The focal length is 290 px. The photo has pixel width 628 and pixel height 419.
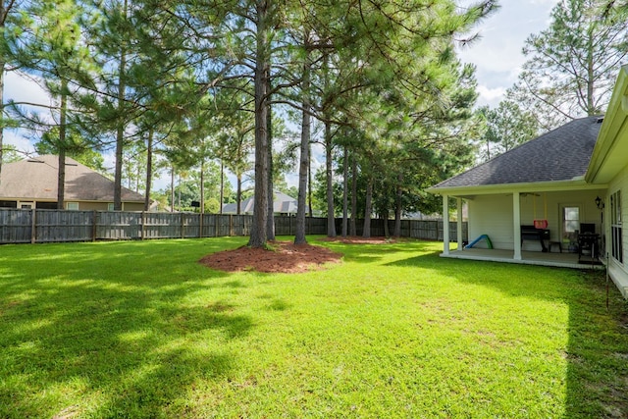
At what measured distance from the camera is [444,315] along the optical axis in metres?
3.90

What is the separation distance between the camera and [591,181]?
263 inches

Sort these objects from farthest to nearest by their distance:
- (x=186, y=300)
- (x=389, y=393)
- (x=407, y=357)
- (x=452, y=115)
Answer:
1. (x=452, y=115)
2. (x=186, y=300)
3. (x=407, y=357)
4. (x=389, y=393)

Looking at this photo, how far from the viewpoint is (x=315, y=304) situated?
14.2ft

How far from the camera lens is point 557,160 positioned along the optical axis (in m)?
8.48

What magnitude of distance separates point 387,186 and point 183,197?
64.8 meters

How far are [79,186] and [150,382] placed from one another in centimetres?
2221

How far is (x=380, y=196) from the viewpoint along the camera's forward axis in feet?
65.0

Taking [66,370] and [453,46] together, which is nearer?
[66,370]

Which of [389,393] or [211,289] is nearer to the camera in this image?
[389,393]

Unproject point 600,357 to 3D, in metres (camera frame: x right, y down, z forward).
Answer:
(2.74, 1.42, 2.80)

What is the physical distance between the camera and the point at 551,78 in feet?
57.1

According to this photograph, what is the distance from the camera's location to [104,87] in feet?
16.8

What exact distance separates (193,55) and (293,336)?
632 centimetres

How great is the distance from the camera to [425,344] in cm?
301

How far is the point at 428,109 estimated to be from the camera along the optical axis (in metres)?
6.57

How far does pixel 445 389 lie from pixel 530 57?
2184 cm

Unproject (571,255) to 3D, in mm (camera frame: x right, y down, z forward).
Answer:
(8074, 1446, 9148)

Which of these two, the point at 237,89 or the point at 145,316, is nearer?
the point at 145,316

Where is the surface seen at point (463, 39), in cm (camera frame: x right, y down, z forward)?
(255, -289, 497)

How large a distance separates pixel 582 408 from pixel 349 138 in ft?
38.6

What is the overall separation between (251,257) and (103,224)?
367 inches

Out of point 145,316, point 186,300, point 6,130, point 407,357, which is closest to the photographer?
point 407,357
